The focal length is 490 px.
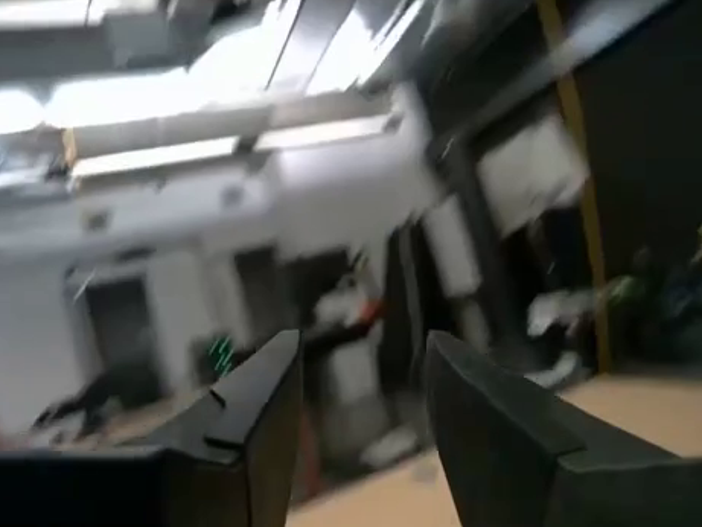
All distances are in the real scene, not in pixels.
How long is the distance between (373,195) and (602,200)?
204.6 centimetres

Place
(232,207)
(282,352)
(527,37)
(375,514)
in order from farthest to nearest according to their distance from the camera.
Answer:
(232,207) > (527,37) > (375,514) > (282,352)

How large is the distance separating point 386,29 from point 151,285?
2.61 m

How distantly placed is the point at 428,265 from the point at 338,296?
656 mm

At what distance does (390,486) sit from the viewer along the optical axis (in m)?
1.05

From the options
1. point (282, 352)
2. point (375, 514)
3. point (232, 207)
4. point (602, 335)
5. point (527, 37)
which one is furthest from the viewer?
point (232, 207)

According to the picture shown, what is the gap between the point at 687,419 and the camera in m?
1.00

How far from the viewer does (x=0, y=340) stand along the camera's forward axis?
11.942 feet

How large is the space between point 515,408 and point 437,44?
398.6cm

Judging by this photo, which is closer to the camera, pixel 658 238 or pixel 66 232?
pixel 658 238

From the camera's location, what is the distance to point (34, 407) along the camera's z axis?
3553 millimetres

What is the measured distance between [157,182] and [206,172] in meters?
0.41

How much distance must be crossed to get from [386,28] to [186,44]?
1.35 meters

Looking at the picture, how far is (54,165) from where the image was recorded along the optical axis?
11.787 feet

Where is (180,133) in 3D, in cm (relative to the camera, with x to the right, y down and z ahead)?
(-134.1, -102.0, 379.0)

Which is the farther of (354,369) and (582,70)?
(354,369)

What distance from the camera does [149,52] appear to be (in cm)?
295.1

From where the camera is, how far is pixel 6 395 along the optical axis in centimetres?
355.9

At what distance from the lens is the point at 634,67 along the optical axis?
2354mm

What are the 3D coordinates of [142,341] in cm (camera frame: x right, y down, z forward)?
(-163.2, 61.3, 374.4)

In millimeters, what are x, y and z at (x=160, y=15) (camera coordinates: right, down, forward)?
(-1102, -1430, 2777)

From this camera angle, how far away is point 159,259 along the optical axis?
3.91 m
